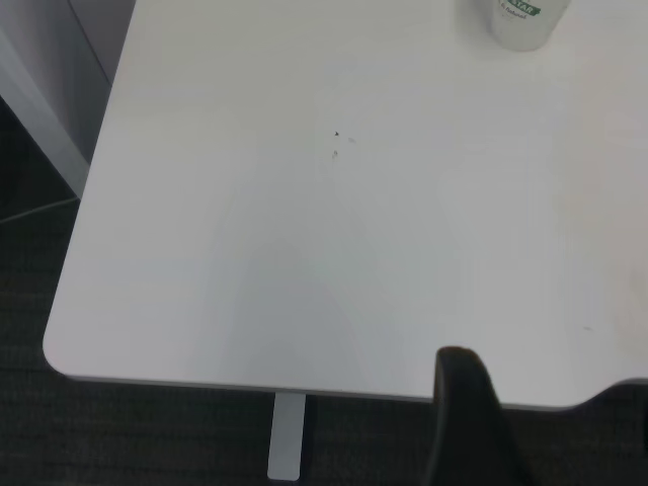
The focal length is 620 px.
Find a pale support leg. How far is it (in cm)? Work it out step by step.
Position in the image: (285, 458)
Opposite edges: (271, 435), (301, 438)
Size in the image = √((301 − 271)² + (438 − 435)²) = 30 px
Physical size ≈ 6.5 cm
Depth = focal length × physical size ÷ size in the image = 620 × 6.5 ÷ 30 = 134.3 cm
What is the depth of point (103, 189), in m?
0.56
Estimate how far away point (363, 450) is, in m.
1.32
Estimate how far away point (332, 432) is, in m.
1.34
